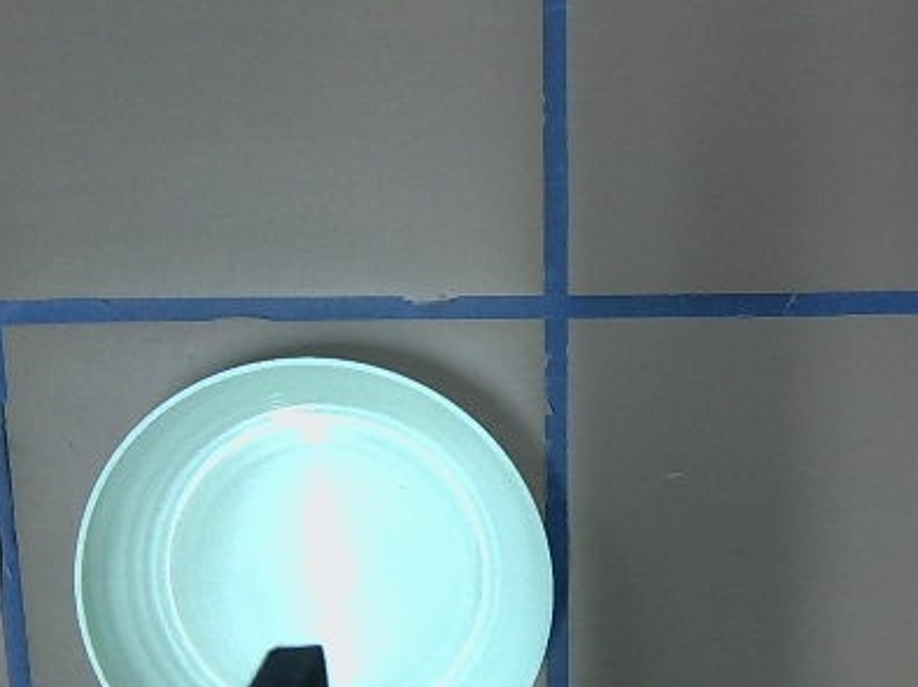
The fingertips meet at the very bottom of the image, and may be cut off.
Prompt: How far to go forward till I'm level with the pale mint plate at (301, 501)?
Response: 296 millimetres

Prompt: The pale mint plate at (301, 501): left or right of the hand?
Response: left

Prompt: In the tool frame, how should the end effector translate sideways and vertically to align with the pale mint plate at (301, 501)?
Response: 135 millimetres to the left / 63 millimetres down

